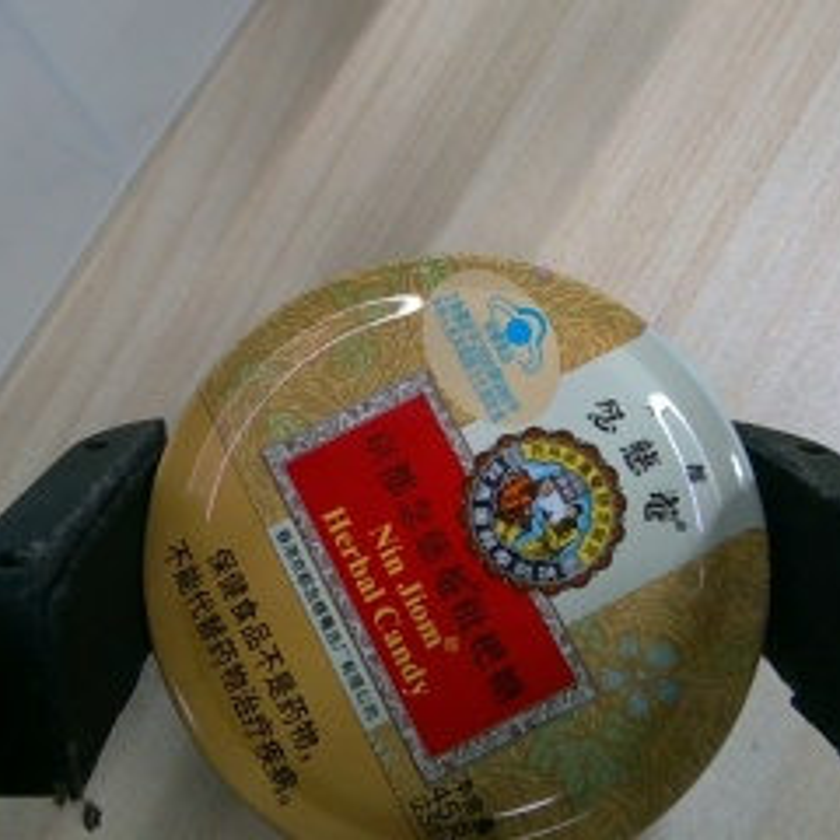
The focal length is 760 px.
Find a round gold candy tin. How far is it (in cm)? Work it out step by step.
Pixel: (460, 537)
Edge pixels: (148, 550), (764, 543)
Span in pixels = sqrt((764 - 148)^2 + (550 - 543)^2) = 616 px
True span ≈ 6.4 cm
Distance from the camera = focal length * true span / span in pixels = 760 * 6.4 / 616 = 7.9 cm
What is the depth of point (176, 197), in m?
0.122
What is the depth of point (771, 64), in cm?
12.3
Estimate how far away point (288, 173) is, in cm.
12.2
